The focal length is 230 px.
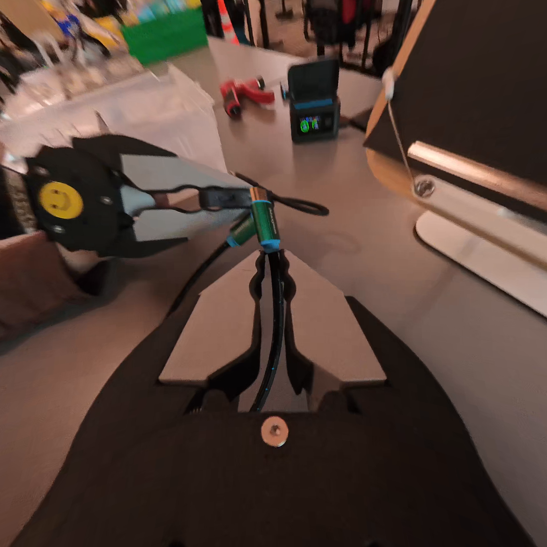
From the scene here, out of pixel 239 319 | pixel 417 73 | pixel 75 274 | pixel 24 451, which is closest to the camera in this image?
pixel 239 319

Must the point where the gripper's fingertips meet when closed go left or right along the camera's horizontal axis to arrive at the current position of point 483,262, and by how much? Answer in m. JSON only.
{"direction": "right", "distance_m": 0.195}

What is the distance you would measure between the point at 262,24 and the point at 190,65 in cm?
381.5

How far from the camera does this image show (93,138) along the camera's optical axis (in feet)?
0.550

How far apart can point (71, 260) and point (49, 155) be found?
111mm

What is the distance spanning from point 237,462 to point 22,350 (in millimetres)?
315

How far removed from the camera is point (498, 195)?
0.131 m

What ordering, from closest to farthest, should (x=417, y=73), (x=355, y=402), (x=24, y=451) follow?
(x=355, y=402), (x=417, y=73), (x=24, y=451)

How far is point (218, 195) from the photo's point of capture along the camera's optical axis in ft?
0.604

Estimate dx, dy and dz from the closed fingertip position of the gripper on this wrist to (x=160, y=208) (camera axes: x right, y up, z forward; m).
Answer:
(-0.092, 0.039, 0.035)

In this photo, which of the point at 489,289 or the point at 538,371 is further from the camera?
the point at 489,289

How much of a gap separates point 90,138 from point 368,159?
8.51 inches

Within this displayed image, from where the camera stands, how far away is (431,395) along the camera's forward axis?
61 millimetres

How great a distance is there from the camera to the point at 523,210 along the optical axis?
0.125 meters

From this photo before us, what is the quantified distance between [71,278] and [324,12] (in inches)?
107.12

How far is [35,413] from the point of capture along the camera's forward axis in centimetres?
19.6

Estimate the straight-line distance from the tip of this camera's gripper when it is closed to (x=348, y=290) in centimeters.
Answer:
10.4

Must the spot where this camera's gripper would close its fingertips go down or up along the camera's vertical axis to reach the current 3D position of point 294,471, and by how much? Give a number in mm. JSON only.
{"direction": "down", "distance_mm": 52}

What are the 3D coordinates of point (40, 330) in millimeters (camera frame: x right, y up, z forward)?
(-250, -61, 246)

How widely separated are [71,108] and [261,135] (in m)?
0.306

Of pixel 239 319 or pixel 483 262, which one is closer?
pixel 239 319

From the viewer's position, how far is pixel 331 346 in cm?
7.4

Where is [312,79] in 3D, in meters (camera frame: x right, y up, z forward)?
(0.059, 0.298, 0.352)

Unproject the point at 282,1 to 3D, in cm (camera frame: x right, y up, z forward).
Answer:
(17.8, 557.1, 469.6)

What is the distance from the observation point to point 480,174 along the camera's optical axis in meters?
0.135

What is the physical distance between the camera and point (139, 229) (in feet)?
0.617

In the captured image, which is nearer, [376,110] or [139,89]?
[376,110]
